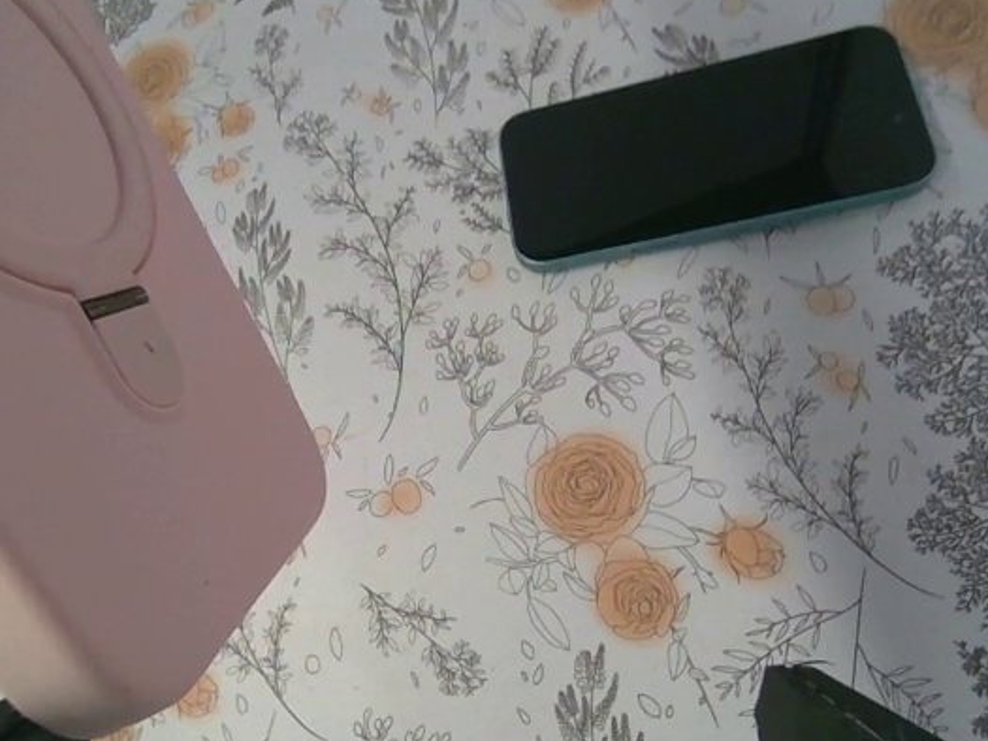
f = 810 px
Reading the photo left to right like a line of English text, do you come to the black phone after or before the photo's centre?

after

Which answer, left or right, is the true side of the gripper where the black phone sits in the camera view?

right

